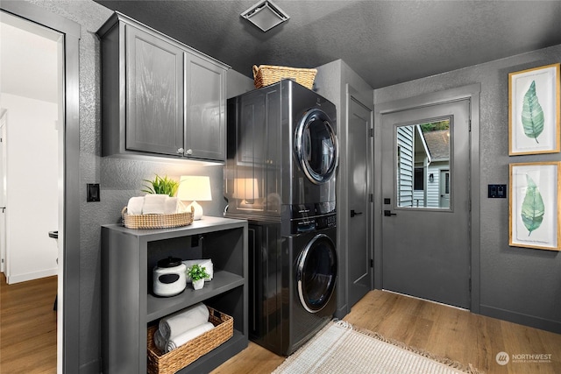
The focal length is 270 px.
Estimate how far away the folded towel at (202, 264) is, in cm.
190.4
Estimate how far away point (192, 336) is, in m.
1.69
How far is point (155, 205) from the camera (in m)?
1.61
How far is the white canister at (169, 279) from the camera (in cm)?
167.0
